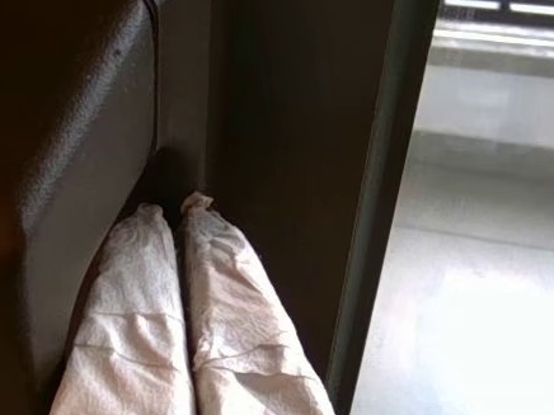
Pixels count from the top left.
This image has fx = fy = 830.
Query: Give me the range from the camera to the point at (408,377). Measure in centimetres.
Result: Approx. 153 centimetres
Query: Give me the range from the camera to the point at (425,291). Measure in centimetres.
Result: Approx. 176 centimetres
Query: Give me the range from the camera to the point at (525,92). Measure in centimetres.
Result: Approx. 210 centimetres
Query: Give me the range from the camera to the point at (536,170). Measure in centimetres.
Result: Approx. 211 centimetres
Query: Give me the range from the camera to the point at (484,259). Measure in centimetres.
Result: Approx. 185 centimetres
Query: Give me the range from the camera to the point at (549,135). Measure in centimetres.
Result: Approx. 215 centimetres
